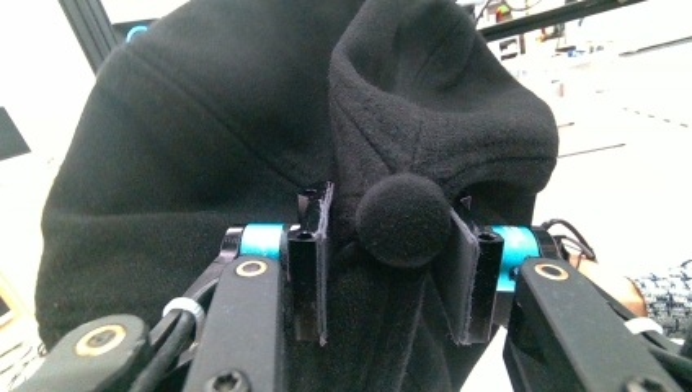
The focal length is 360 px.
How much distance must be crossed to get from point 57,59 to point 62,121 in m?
0.558

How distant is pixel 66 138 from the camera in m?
2.883

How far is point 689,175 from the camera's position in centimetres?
181.0

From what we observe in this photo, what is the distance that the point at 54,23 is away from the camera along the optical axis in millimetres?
3005

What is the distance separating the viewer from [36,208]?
2.275 m

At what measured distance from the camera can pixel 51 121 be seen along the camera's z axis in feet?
9.251

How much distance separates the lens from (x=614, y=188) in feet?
6.173

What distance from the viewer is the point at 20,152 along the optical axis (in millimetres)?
2521

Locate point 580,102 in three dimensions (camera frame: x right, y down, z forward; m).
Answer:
(1.951, -0.783, 2.933)

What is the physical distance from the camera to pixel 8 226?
2110 mm

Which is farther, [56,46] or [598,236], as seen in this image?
[56,46]

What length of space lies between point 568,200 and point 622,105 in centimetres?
200.1

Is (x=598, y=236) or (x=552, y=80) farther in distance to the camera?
(x=552, y=80)

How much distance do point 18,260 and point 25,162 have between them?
0.813 metres

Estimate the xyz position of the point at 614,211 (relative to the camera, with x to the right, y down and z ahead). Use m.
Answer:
(1.290, 0.075, 1.690)

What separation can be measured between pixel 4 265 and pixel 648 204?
3458 mm

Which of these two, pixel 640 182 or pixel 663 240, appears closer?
pixel 663 240

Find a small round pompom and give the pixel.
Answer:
(403, 221)
